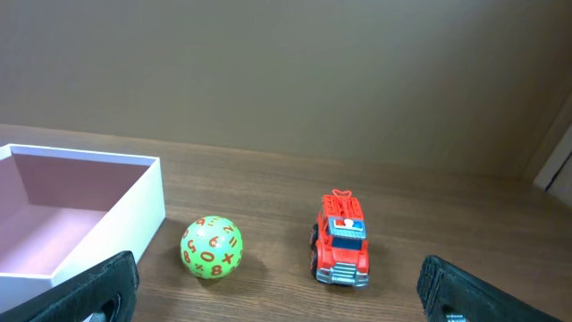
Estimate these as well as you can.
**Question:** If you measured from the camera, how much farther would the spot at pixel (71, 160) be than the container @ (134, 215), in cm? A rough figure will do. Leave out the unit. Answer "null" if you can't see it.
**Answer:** 6

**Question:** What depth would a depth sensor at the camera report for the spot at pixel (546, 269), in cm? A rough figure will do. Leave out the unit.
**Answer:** 37

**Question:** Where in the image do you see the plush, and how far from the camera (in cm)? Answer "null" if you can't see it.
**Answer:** null

